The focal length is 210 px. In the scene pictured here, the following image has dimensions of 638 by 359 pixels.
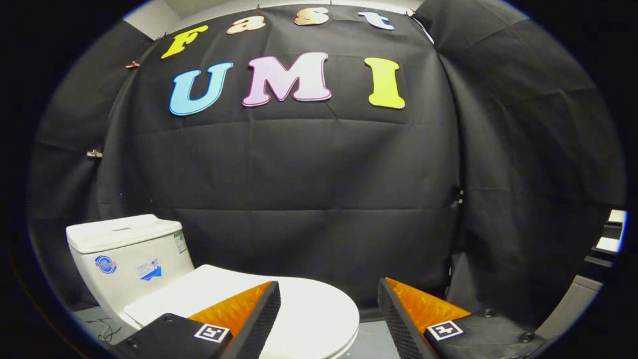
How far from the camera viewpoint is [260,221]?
0.691 meters

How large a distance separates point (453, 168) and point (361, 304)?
0.753m

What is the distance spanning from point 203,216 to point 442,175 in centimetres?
95.4

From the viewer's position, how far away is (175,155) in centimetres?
69.6

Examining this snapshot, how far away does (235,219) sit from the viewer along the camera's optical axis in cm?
68.6

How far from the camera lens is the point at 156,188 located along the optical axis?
2.220 feet

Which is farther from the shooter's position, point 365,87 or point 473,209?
point 365,87

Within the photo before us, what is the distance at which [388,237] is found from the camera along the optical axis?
0.708 meters

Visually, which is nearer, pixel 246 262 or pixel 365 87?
pixel 246 262

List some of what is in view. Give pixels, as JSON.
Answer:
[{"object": "thin cable", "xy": [108, 331]}, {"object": "pale ledge", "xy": [571, 305]}]

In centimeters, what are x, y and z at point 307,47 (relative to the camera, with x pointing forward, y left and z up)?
(76.7, 6.4, 70.7)

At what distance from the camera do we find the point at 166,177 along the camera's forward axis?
683 millimetres

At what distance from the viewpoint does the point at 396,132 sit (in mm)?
746

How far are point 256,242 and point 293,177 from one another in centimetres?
29.8

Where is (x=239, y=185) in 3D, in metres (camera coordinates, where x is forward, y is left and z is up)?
(0.699, 0.284, -0.021)

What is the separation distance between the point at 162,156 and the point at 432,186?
112.6 cm

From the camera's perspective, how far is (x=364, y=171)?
0.728m
